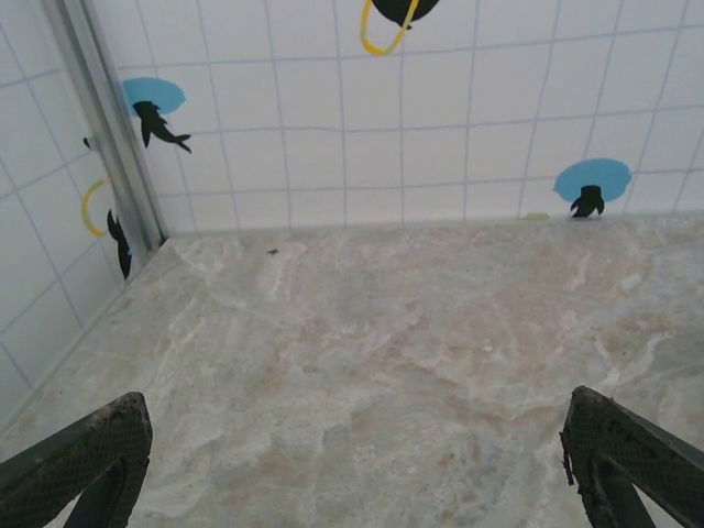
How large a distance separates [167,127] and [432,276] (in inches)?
14.28

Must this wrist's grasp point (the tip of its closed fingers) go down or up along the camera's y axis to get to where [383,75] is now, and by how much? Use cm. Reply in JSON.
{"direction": "up", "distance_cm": 24.4}

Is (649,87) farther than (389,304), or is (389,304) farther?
(649,87)

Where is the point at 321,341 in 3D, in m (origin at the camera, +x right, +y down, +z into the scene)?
(-0.024, 0.063, 0.362)

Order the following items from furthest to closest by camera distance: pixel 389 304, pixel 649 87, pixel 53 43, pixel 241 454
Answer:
1. pixel 649 87
2. pixel 53 43
3. pixel 389 304
4. pixel 241 454

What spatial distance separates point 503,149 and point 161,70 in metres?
0.406

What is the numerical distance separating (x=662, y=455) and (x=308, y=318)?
0.336m

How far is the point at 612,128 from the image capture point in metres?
0.493

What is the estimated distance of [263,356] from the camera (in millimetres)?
352

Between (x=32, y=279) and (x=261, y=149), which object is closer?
(x=32, y=279)

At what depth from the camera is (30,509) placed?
62 millimetres

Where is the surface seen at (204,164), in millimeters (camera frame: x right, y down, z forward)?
(-185, -128, 542)

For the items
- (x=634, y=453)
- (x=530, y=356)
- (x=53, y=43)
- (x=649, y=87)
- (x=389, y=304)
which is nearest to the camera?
(x=634, y=453)

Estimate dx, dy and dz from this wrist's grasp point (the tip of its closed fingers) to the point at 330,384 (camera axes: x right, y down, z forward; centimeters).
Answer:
(-1.6, 5.5, 22.6)

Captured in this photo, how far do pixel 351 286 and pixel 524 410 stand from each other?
19.7 cm

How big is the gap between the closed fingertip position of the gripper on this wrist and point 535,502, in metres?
0.200

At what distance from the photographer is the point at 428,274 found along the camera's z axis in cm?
43.4

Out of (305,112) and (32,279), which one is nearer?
(32,279)

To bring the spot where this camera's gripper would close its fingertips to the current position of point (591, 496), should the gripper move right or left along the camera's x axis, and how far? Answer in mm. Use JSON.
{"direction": "right", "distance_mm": 47}

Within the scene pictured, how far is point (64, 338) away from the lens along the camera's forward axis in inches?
17.52

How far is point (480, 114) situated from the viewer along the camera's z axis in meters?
0.494

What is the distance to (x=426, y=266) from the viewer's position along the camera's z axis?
44.6 centimetres

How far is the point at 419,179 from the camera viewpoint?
1.768ft

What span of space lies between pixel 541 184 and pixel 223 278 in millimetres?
397

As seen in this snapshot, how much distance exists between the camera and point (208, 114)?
0.509 m

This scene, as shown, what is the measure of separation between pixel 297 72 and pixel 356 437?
0.387m

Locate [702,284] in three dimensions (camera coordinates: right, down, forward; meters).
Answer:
(0.318, 0.017, 0.386)
